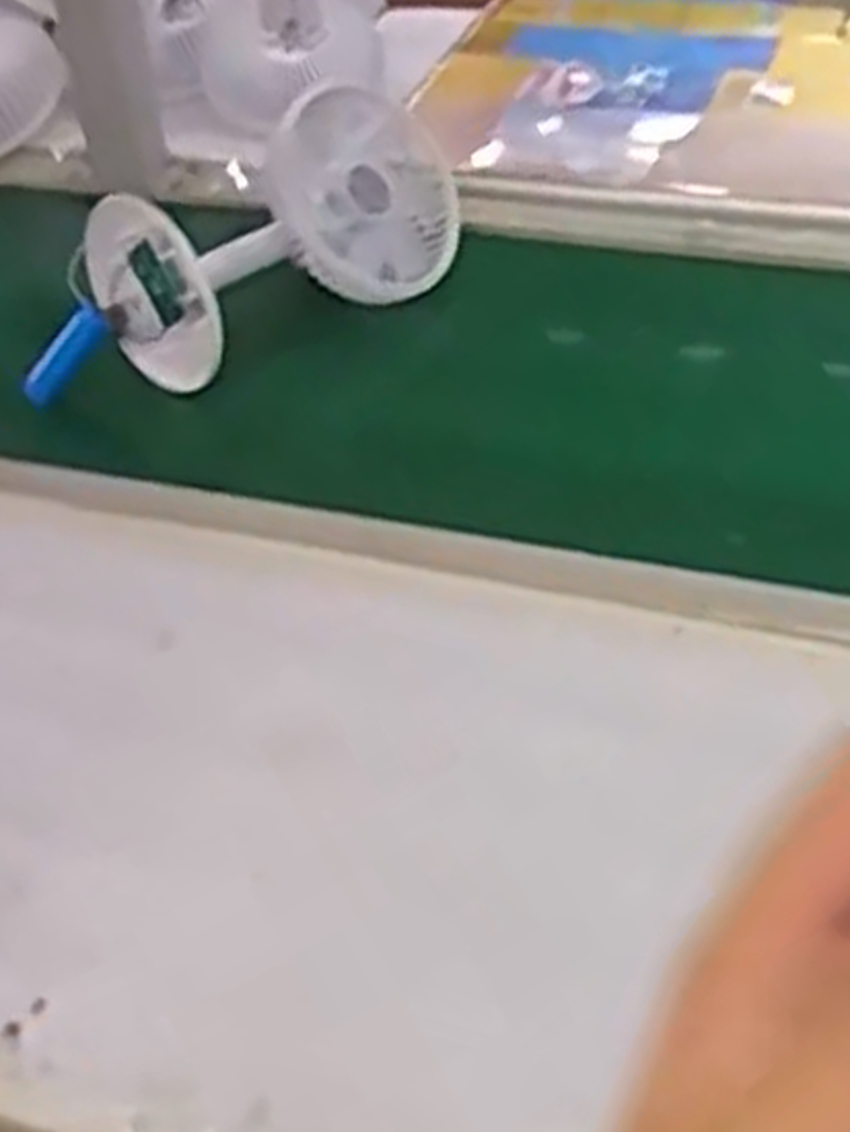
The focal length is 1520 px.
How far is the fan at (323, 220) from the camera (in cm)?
90.1
